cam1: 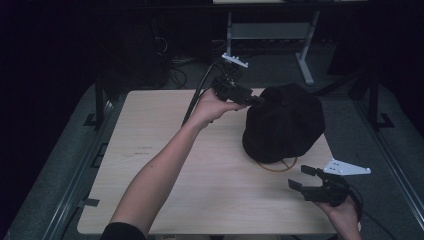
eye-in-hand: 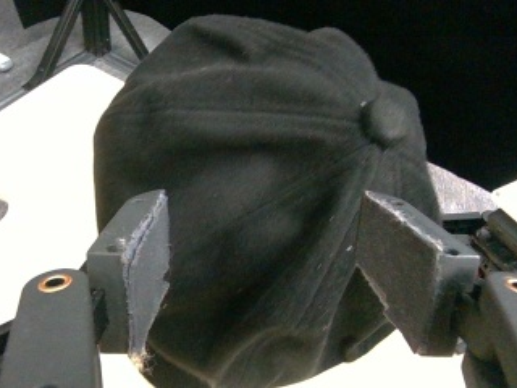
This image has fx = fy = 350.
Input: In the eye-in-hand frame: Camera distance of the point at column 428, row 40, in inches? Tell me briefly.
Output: Around 42.6 inches.
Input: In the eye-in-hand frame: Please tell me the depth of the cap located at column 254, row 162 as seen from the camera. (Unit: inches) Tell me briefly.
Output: Around 5.8 inches.
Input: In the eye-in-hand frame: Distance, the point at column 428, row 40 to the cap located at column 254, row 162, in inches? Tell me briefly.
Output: Roughly 45.4 inches.
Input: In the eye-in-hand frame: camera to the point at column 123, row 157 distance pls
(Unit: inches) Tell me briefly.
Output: About 6.2 inches from the camera.
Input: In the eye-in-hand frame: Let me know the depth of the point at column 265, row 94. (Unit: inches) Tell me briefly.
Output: 5.8 inches from the camera.
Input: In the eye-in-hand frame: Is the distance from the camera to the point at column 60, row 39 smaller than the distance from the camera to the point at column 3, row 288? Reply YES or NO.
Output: NO.
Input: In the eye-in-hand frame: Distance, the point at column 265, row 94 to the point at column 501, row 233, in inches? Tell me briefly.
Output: Just about 10.1 inches.
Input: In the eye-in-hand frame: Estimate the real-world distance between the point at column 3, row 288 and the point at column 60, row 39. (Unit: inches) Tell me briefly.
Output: Straight line: 50.5 inches.
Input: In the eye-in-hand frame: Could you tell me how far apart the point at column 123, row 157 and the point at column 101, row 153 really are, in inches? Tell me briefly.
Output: approx 0.7 inches
